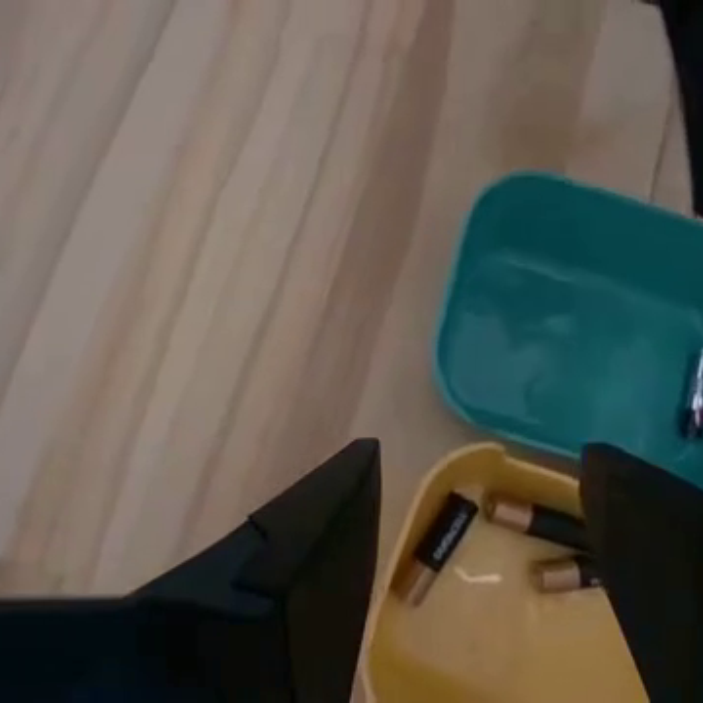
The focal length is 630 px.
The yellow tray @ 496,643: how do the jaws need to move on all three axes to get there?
right by 0.022 metres, down by 0.148 metres, forward by 0.112 metres
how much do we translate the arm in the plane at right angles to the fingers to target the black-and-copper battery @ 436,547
left by 0.004 metres, down by 0.108 metres
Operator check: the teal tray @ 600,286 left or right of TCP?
right
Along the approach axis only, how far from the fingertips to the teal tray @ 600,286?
0.202 metres
